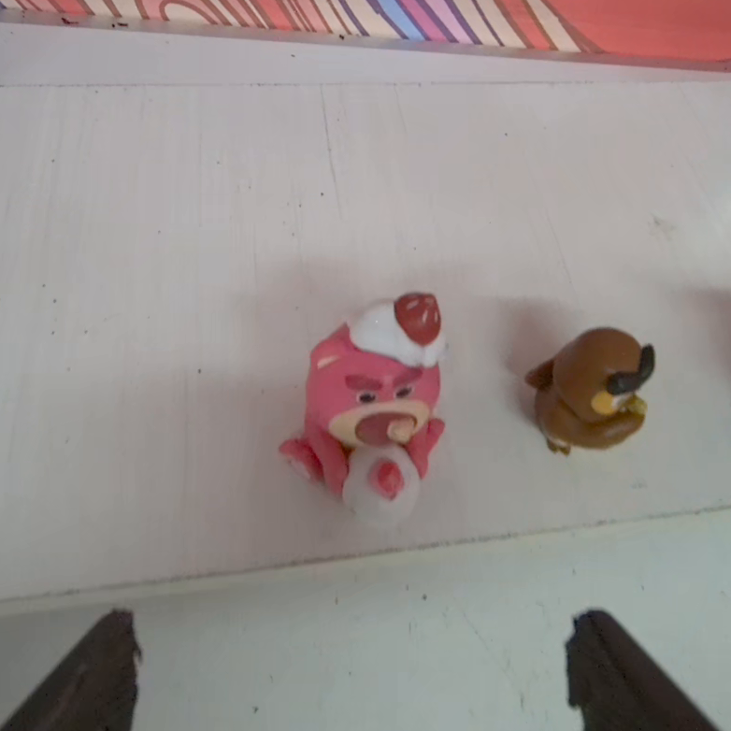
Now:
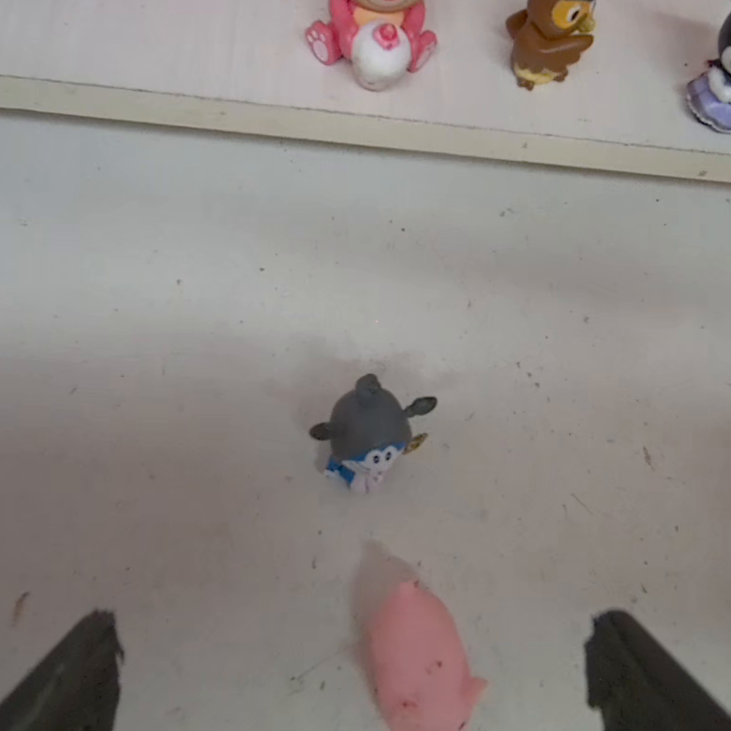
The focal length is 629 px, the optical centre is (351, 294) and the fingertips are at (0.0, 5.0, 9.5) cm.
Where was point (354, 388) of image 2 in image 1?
out of view
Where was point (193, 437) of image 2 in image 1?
out of view
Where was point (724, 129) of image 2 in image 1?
out of view
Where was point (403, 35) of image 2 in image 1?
[407, 468]
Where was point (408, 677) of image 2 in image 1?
out of view
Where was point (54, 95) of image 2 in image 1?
out of view
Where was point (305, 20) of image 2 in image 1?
[276, 424]
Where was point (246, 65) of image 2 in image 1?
[207, 500]
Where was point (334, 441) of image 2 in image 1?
out of view
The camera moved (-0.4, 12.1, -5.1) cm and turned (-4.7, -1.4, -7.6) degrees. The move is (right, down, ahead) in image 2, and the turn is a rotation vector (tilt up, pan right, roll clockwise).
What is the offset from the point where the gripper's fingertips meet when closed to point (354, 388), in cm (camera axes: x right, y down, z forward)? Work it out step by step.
Match in image 1: out of view, so can't triangulate
Depth by eye ≈ 22.2 cm
Right of the camera ≈ 0.1 cm
Down from the camera ≈ 3.1 cm
From the fingertips = (right, down, depth) - fingertips = (0.1, 3.1, 22.2) - (0.0, 5.0, 9.5) = (0.1, -1.9, 12.7) cm
Would closing now pinch that exact spot? no
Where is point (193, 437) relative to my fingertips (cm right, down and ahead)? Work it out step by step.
Match in image 1: out of view, so can't triangulate
Depth by eye ≈ 24.2 cm
Right of the camera ≈ -6.1 cm
Down from the camera ≈ 5.2 cm
From the fingertips = (right, down, depth) - fingertips = (-6.1, 5.2, 24.2) - (0.0, 5.0, 9.5) = (-6.1, 0.2, 14.7) cm
Would closing now pinch that exact spot? no
